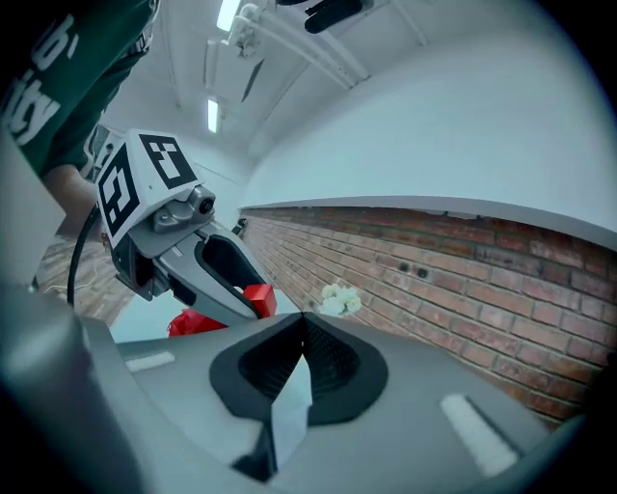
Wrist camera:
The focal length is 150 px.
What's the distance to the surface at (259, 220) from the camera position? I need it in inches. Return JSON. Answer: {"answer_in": 84.5}
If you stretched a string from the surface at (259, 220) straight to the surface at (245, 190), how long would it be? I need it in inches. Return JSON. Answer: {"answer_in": 83.5}
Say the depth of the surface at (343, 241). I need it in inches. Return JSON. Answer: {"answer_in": 30.7}
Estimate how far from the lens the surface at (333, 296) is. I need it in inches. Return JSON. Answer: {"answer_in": 16.9}
